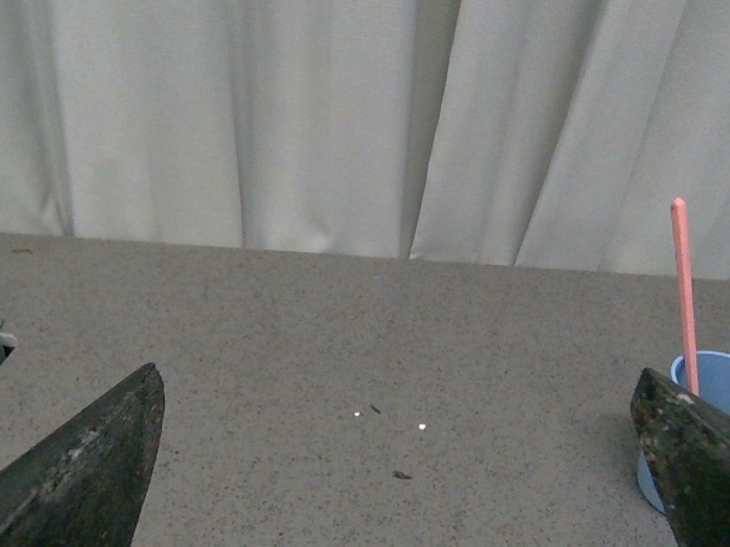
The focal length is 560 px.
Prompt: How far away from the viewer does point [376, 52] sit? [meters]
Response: 0.543 m

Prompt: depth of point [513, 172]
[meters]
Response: 0.619 m

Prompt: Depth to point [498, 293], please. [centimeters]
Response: 62.4 cm

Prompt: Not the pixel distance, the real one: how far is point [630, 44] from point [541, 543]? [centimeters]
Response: 43.9 cm

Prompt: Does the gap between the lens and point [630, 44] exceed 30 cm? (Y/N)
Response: Y

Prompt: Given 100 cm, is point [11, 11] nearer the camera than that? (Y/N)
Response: Y

